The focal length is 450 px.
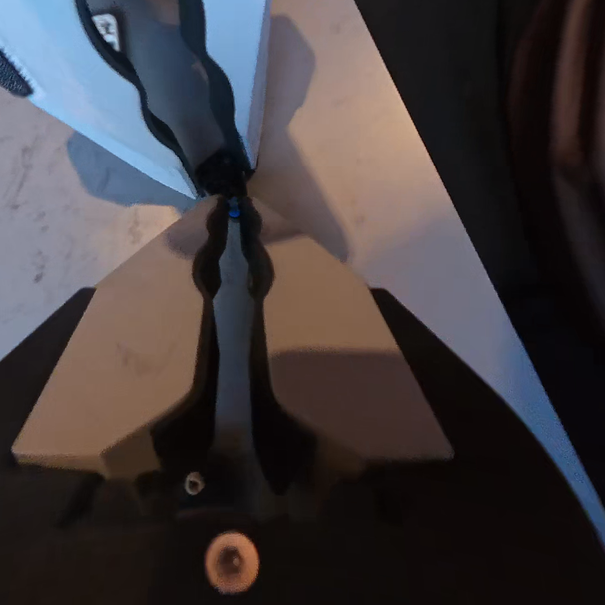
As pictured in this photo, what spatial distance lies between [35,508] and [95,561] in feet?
0.044

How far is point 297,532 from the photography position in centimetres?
5.7

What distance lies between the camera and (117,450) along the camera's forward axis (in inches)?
2.55

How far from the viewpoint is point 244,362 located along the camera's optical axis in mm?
159

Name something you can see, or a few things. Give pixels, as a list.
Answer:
- small blue pin [233, 212]

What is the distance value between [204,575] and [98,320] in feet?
0.162

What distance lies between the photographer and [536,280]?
0.865 ft

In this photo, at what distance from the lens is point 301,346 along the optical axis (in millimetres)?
84

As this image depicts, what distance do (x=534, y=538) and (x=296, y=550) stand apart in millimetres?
30

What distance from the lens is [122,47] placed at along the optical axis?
0.503 ft

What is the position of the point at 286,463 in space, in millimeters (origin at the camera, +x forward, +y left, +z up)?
(77, 3, -25)

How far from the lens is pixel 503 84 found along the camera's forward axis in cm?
25.4

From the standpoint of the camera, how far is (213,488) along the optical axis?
0.507 feet

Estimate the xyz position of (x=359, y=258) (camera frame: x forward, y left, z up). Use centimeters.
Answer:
(16.1, -1.8, 1.7)
